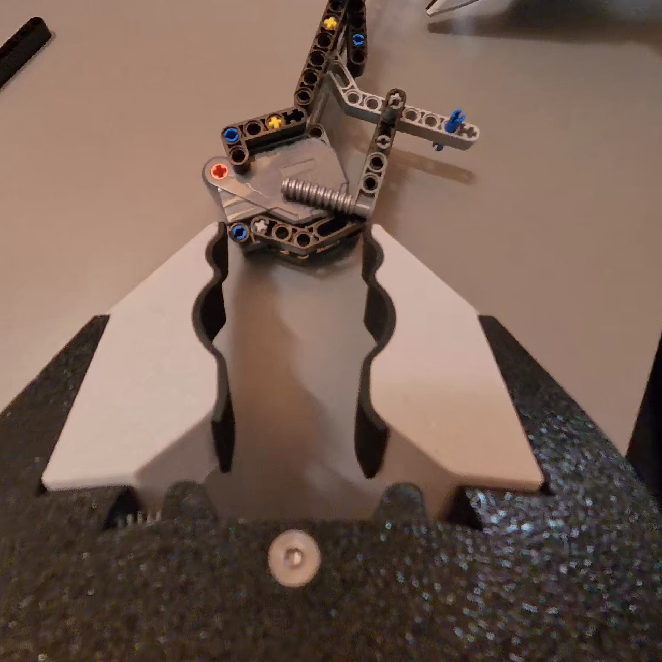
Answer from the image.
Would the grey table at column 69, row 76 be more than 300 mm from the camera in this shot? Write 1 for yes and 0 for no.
0
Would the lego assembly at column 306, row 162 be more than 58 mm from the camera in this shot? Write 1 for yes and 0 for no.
1
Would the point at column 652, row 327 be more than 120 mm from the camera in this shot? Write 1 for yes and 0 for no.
1
